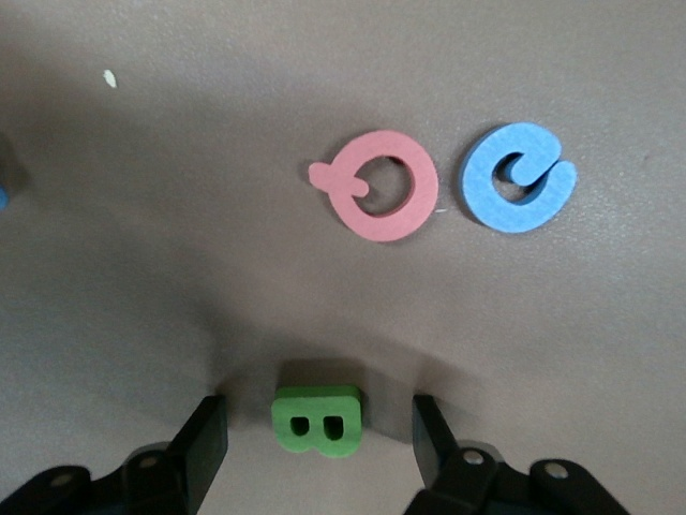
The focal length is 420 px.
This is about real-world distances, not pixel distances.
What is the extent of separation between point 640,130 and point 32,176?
193mm

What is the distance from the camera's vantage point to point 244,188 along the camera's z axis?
0.439ft

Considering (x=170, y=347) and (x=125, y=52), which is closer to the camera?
(x=125, y=52)

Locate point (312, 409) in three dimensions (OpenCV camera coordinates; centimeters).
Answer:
(-1.1, 5.1, 14.1)

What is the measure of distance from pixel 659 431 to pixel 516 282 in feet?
0.254

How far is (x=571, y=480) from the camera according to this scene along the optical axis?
97mm

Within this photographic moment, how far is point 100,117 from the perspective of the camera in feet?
0.429

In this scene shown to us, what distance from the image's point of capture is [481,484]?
98mm

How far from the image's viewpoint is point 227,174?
0.133m

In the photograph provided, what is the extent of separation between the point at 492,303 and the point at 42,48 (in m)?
0.164

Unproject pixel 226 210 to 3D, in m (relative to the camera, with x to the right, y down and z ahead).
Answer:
(-0.039, -0.016, 0.136)

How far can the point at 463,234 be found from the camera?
0.134 m

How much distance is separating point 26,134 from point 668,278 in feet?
0.700

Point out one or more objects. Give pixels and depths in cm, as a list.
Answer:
- curl [517,177]: 12.1 cm

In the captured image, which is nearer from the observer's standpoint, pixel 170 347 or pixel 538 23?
pixel 538 23

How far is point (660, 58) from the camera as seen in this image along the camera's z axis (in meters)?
0.119

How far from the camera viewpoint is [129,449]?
15.9 cm
